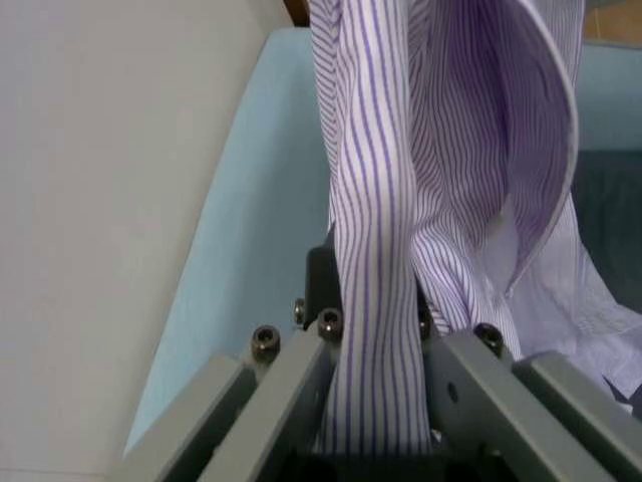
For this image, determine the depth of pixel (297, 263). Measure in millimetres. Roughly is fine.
Roughly 595 mm.
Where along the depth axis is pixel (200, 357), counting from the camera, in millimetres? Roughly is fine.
Roughly 465 mm.
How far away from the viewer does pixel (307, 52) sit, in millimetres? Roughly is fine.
Roughly 631 mm.
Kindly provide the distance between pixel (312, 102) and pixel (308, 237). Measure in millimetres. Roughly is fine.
Roughly 197 mm.
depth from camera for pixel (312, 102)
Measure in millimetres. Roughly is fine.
Roughly 632 mm.
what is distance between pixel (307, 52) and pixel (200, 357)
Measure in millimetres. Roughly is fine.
Roughly 458 mm.
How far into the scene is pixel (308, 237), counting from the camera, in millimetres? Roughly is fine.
Roughly 619 mm.
